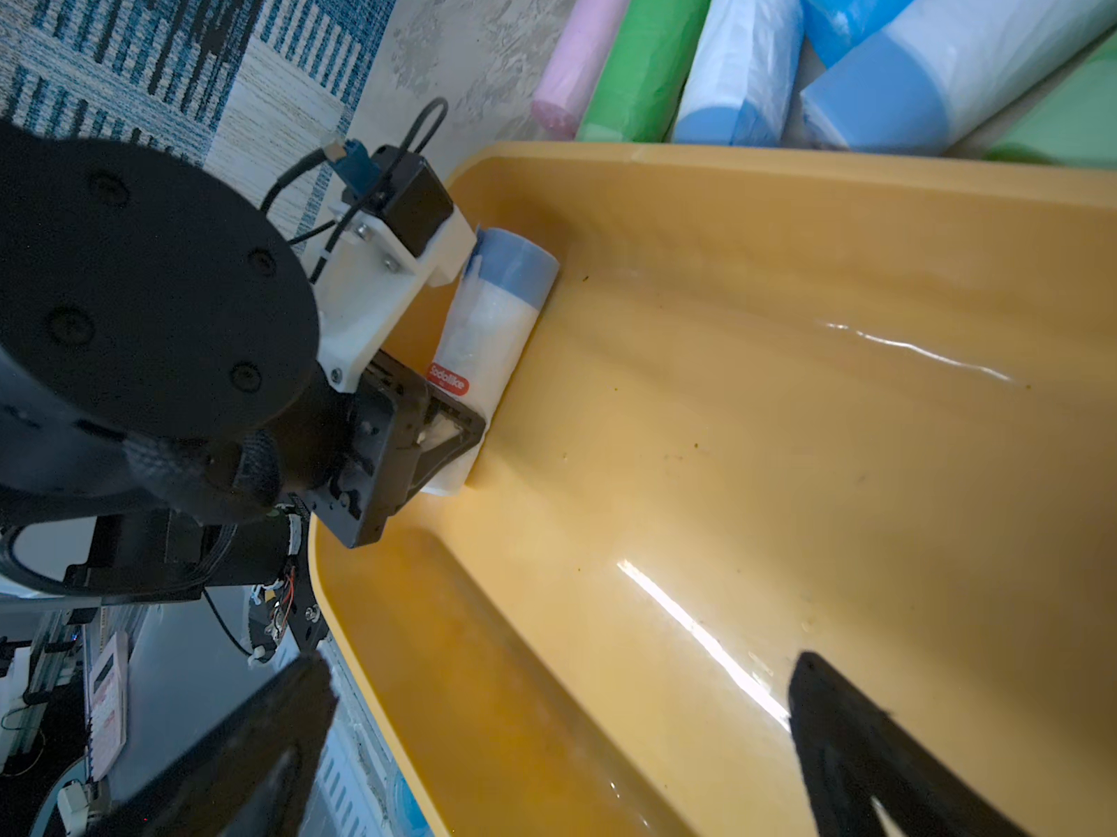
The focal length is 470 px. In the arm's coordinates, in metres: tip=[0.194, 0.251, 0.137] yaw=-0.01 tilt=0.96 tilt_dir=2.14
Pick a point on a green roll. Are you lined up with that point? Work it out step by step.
Green roll: pixel (634, 102)
Where the gripper would land if lowered straight down: (750, 628)
Gap right in the image ≈ -0.023 m
Gap up in the image ≈ 0.236 m
Image right, in the arm's axes = (cos(yaw), sin(yaw)) = (cos(-0.01), sin(-0.01)) = (1.000, -0.010)
Image up, in the arm's axes = (-sin(yaw), cos(yaw)) = (0.010, 1.000)
Move = gap right × image right + gap up × image up = -0.023 × (1.000, -0.010) + 0.236 × (0.010, 1.000) = (-0.021, 0.236) m
Target = tip + move = (0.194, 0.251) + (-0.021, 0.236) = (0.173, 0.487) m
Length of the move = √((-0.021)² + 0.236²) = 0.237 m
Lined up (within 0.02 m)? 0.237 ≥ 0.02, so no
